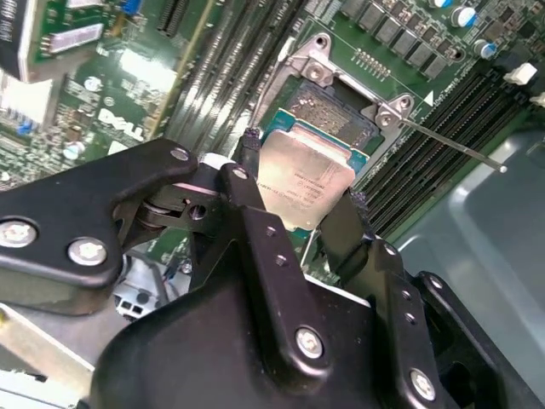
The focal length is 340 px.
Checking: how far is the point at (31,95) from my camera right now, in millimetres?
180 mm
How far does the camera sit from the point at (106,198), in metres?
0.074 m
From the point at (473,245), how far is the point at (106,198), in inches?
7.2 in
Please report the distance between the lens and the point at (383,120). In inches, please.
7.2 in
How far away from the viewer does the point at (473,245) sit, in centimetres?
18.1 cm
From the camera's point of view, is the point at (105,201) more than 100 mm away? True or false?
false
